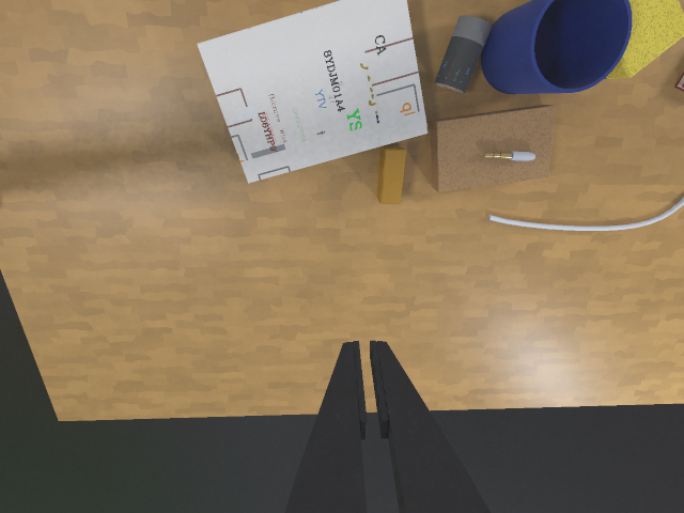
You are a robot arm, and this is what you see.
Q: Please compute the straight-line distance between the box @ (491, 135) and the plug @ (511, 155).
A: Approximately 3.1 cm.
Q: What is the distance between the camera and the box @ (491, 135)?
A: Approximately 39.1 cm.
Q: What's the distance to the battery @ (463, 53) from the camera position?
A: Approximately 35.4 cm.
Q: What is the Euclidean distance between point (653, 190) and the battery @ (463, 53)?
A: Approximately 30.4 cm.
Q: 20 cm: is the plug @ (511, 155) farther than that from the camera?
A: Yes.
Q: Say which is more distant from the camera: the sponge @ (650, 34) or point (433, 357).
A: Point (433, 357).
Q: Out of the book @ (317, 84) and point (653, 190), which one is the farther away?
A: Point (653, 190).
Q: Would you say the block @ (390, 174) sits under 17 cm away from the camera?
A: No.
